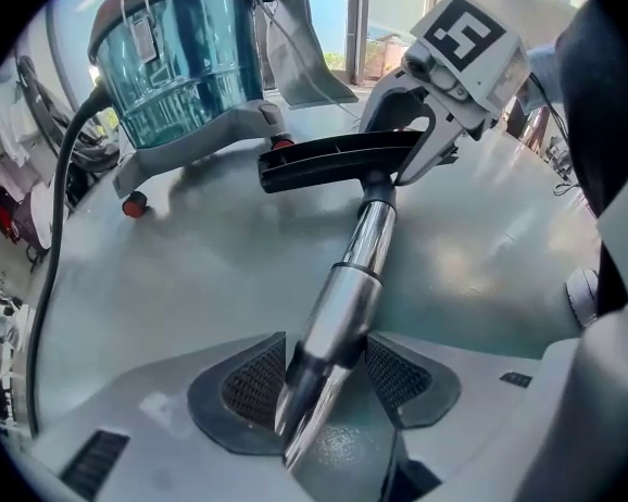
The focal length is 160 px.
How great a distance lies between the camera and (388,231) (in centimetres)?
12.1

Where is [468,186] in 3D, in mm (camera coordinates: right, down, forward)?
(280, -120, 218)

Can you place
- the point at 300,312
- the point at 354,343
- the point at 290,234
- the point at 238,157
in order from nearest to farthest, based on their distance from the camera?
the point at 354,343
the point at 300,312
the point at 290,234
the point at 238,157

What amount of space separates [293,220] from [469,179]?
0.34m

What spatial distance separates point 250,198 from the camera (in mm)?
221

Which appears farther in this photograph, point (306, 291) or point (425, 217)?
point (425, 217)

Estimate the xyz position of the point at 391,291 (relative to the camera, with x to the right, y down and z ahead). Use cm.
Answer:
(7.2, 3.8, 14.1)

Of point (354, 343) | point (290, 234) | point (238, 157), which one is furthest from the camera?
point (238, 157)

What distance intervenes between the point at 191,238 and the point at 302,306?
169 millimetres

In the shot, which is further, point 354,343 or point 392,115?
point 392,115

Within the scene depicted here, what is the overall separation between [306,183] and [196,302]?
166 millimetres

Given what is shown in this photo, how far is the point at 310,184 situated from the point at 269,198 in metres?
0.08

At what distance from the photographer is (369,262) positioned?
0.11m

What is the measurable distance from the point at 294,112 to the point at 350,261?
584mm

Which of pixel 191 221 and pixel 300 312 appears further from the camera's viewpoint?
pixel 191 221

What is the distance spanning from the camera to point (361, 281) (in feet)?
0.34

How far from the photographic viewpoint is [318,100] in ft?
1.13

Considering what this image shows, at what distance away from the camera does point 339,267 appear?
11.0 centimetres

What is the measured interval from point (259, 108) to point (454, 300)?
358 millimetres

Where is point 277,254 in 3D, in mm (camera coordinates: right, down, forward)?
(-38, 4, 168)

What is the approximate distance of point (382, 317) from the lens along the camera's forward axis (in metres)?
0.13

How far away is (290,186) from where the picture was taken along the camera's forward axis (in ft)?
0.54

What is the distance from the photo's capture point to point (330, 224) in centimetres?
18.7
